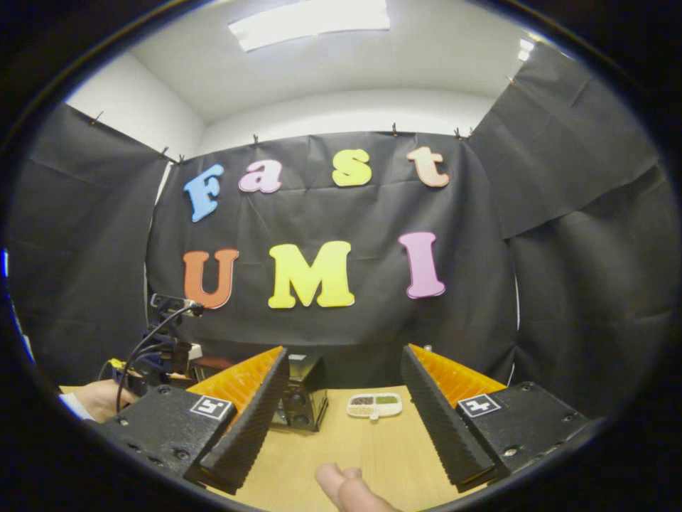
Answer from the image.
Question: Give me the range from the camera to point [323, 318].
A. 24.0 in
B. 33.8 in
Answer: B

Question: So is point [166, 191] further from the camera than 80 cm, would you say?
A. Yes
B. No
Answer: A

